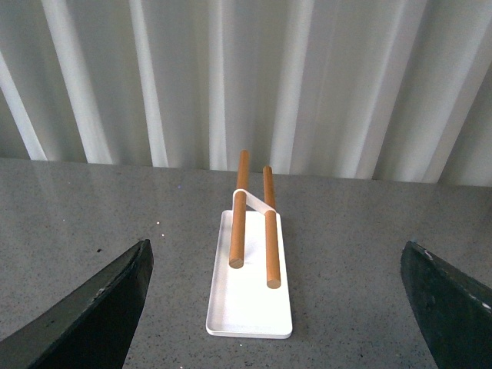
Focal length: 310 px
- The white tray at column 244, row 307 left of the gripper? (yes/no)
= yes
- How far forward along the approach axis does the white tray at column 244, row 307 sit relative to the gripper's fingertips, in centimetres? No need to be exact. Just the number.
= 19
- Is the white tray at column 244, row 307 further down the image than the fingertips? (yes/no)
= yes
